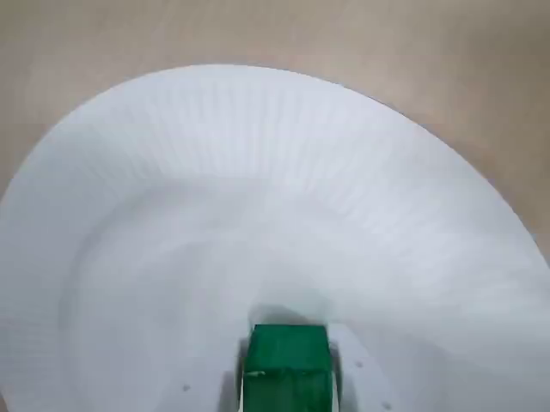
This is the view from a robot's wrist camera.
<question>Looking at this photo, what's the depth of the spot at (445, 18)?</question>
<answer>The depth is 0.081 meters.</answer>
